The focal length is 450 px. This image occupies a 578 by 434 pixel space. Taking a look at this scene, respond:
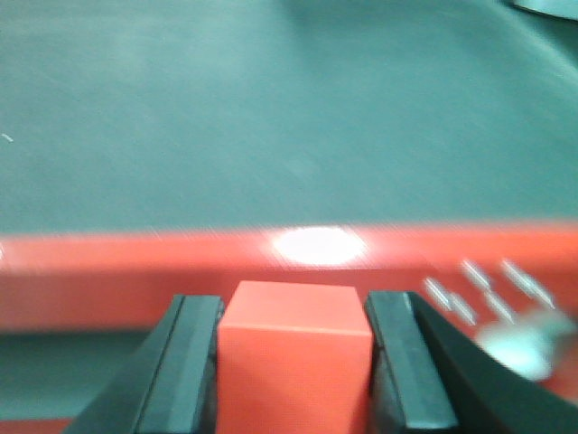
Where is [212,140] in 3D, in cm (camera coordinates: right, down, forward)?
(-8.1, -6.6, 47.6)

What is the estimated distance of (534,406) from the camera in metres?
0.067

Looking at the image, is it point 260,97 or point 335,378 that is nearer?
point 335,378

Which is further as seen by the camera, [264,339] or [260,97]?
[260,97]

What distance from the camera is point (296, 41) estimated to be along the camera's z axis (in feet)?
2.169

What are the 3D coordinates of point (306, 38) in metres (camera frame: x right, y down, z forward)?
(0.027, -0.244, 0.666)

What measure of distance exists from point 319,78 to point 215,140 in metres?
0.188

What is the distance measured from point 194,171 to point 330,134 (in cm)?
15.4

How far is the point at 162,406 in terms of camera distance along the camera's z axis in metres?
0.073

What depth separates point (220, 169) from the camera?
17.29 inches

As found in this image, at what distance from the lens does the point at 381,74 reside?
599 millimetres

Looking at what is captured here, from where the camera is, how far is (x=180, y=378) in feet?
0.262

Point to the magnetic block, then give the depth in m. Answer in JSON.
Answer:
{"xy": [297, 363], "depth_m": 0.096}

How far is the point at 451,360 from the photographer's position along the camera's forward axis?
0.081 meters

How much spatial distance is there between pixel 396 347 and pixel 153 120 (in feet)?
1.527

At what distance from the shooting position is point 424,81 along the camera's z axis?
1.924 feet

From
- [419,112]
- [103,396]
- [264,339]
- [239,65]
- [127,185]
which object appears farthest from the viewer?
[239,65]

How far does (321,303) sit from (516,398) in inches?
1.89
